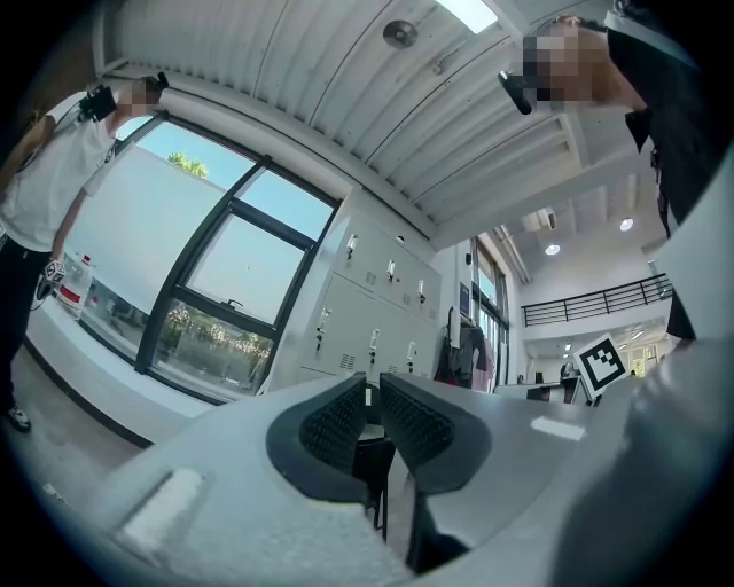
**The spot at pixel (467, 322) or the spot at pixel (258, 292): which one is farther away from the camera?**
the spot at pixel (467, 322)

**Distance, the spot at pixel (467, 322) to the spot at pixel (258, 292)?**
2.16 metres

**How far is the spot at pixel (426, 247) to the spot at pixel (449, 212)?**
0.52 metres

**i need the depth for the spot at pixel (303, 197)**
1.63 metres

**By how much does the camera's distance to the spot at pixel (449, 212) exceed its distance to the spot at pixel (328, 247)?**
0.85 metres

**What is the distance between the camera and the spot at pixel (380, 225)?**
1.75 metres

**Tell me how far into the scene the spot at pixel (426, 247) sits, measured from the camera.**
2.13 metres

